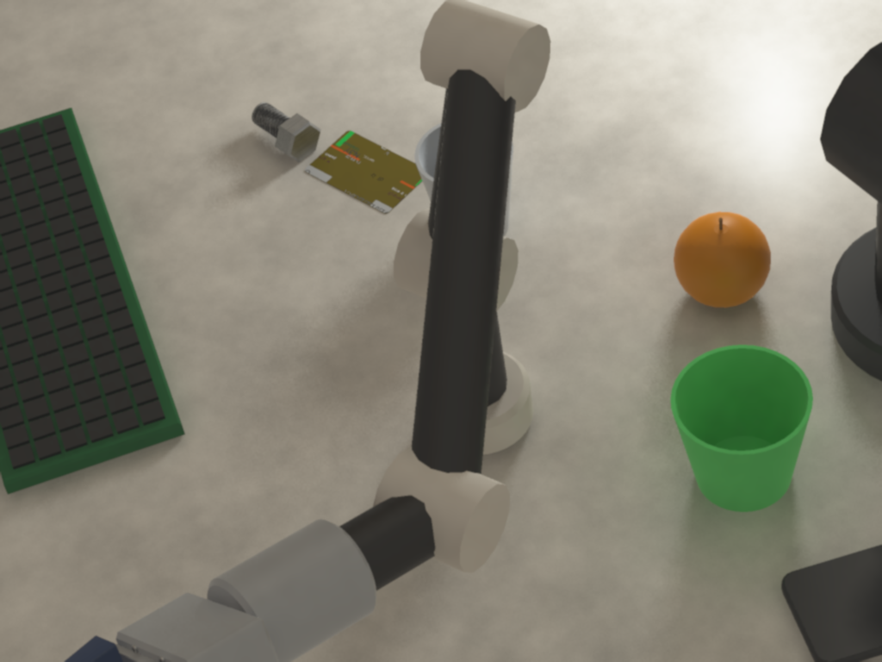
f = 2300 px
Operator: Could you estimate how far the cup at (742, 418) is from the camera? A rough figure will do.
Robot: The depth is 1.6 m.
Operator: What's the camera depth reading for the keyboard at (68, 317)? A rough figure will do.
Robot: That's 1.7 m.
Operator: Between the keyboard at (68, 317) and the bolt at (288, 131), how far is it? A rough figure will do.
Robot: That's roughly 0.2 m.
